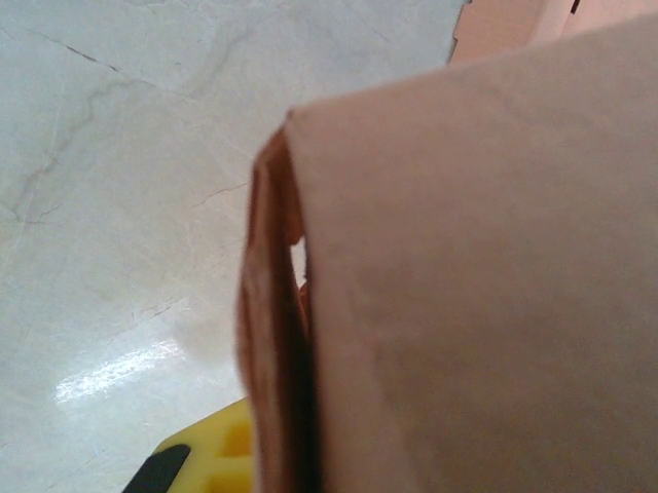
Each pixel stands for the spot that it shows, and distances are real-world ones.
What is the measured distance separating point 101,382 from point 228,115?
0.14 meters

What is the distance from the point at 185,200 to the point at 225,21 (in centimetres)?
8.0

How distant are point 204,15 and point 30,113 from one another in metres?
0.08

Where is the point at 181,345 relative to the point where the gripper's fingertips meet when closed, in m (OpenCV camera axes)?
(-0.074, 0.016, 0.117)

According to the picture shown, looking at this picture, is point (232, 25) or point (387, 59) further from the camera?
point (387, 59)

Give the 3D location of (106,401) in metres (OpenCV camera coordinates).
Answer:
(-0.107, 0.076, 0.198)

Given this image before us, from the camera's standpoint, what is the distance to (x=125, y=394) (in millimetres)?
202

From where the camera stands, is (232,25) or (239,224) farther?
(239,224)

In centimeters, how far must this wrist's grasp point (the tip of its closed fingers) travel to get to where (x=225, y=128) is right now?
13.8

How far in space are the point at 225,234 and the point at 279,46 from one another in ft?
0.30

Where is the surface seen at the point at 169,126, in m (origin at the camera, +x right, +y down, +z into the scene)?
(-0.067, -0.052, 0.174)

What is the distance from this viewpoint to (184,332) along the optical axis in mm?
208

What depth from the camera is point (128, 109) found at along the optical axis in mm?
164

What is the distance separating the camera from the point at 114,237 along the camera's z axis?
17.7 cm

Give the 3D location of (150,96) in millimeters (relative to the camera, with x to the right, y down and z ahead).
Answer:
(-72, -63, 167)

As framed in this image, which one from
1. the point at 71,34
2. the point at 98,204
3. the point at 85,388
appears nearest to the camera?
the point at 71,34

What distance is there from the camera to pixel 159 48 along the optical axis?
0.16m

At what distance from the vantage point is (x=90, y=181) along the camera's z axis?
6.53 inches

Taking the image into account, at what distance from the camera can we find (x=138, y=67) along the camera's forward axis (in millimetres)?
161

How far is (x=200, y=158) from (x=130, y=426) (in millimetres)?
144

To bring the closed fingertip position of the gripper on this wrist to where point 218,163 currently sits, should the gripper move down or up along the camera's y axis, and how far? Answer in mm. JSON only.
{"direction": "up", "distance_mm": 75}

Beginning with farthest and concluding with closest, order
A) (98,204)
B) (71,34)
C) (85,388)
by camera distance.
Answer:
(85,388)
(98,204)
(71,34)

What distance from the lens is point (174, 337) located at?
0.675 feet

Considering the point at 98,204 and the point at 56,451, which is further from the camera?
the point at 56,451

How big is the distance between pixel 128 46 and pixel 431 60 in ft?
0.53

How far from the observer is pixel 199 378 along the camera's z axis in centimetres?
22.1

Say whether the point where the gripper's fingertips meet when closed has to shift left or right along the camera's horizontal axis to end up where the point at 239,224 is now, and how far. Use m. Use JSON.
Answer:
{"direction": "left", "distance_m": 0.043}
